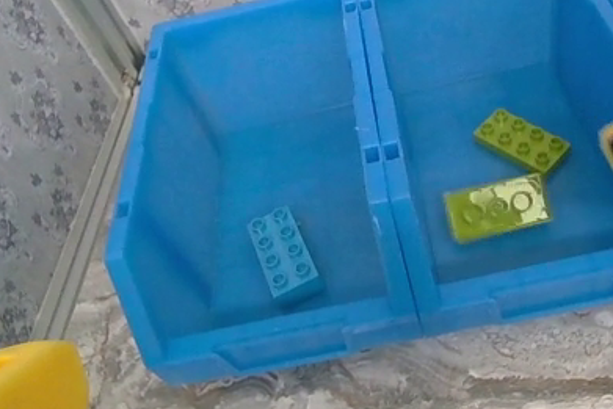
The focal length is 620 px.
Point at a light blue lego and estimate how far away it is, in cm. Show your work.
Position in the image: (282, 253)
Endpoints: (261, 264), (306, 246)
Size in the image = sqrt((306 - 261)^2 + (264 - 246)^2) = 48 px
Real size: about 3.2 cm
Distance from the camera = focal length * real size / size in the image = 620 * 3.2 / 48 = 41.3 cm
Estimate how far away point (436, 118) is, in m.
0.487
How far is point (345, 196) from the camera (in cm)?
45.4
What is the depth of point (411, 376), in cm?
36.1
